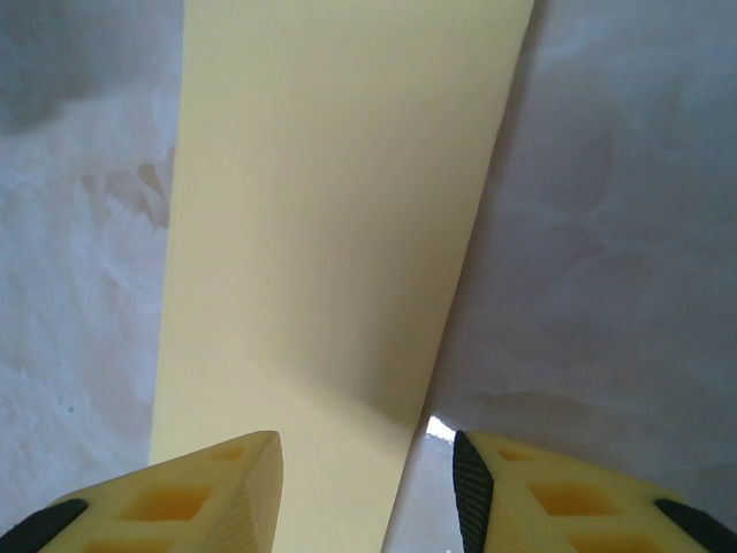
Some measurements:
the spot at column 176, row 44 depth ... 12.9cm
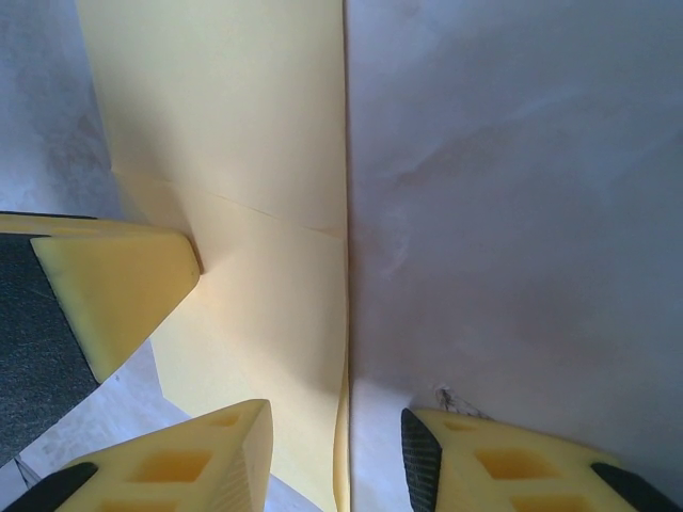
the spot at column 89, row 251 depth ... 9.2cm
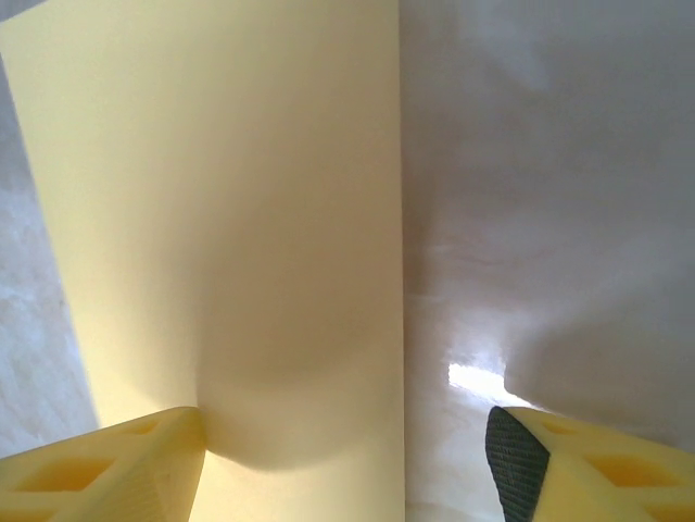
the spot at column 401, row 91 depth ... 9.4cm
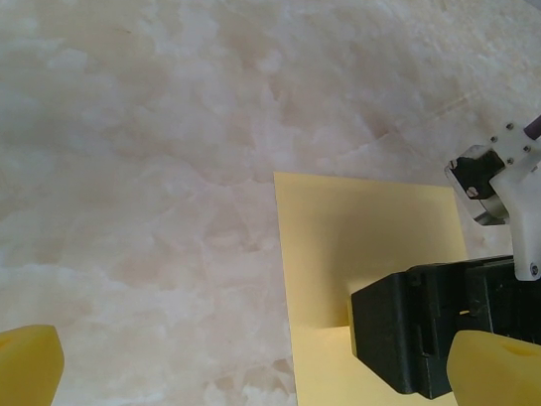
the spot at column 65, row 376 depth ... 16.9cm
